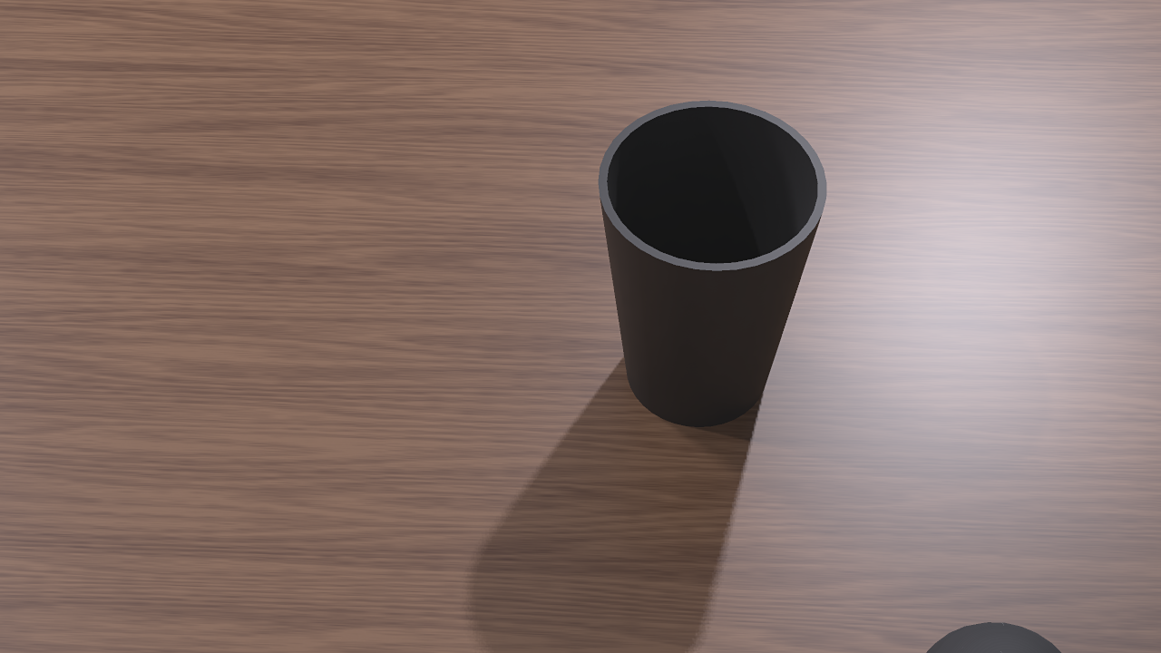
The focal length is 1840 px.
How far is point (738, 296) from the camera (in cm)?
61.3
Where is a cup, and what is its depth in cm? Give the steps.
Position in the image: (714, 214)
Edges: (641, 402), (739, 104)
Size in the image = √((739 - 641)² + (402 - 104)²) = 314 px
Actual size ≈ 11.9 cm
Depth = focal length · actual size / size in the image = 1840 · 11.9 / 314 = 69.7 cm
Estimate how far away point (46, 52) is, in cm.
81.2
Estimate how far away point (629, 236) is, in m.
0.607
